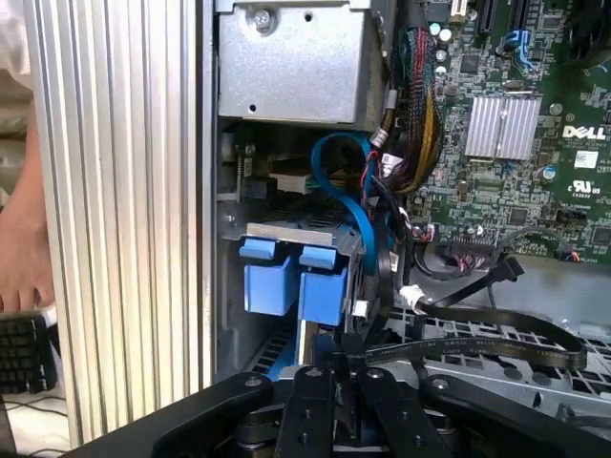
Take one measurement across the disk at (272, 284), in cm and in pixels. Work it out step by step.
True size: about 2.6 cm
Opposite edges: (272, 266), (272, 314)
Size in the image = 314 - 266 = 48 px
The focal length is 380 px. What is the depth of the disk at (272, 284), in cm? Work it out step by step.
Depth = focal length * true size / size in the image = 380 * 2.6 / 48 = 20.6 cm
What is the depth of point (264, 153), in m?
0.213
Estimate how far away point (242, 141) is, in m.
0.197
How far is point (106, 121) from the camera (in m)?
0.375
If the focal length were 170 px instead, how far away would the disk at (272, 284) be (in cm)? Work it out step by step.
Depth = focal length * true size / size in the image = 170 * 2.6 / 48 = 9.2 cm
